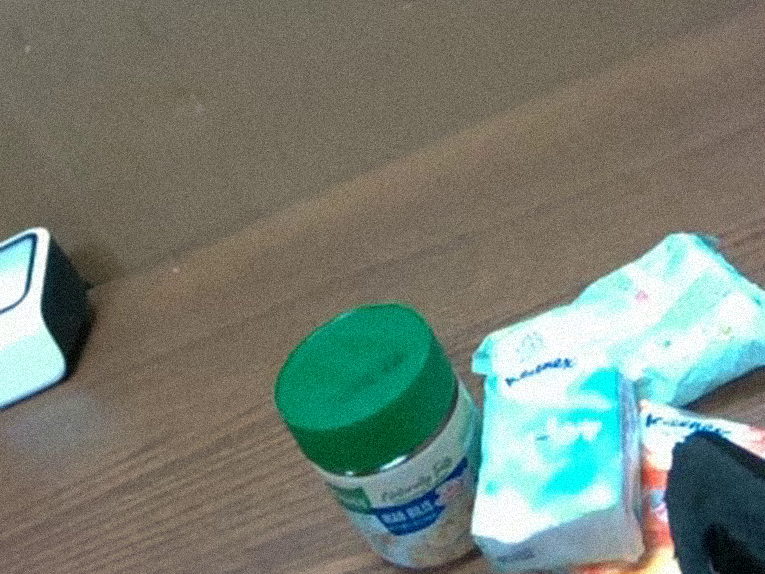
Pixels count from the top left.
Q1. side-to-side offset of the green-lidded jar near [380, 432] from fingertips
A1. 0.021 metres to the right

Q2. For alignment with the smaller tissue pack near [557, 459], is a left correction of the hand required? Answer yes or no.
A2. No

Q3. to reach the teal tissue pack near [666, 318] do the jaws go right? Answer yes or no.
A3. Yes

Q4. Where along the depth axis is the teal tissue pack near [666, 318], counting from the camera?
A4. 0.301 metres

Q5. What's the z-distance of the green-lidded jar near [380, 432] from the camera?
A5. 0.252 metres

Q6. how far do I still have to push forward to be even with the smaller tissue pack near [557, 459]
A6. 0.110 metres

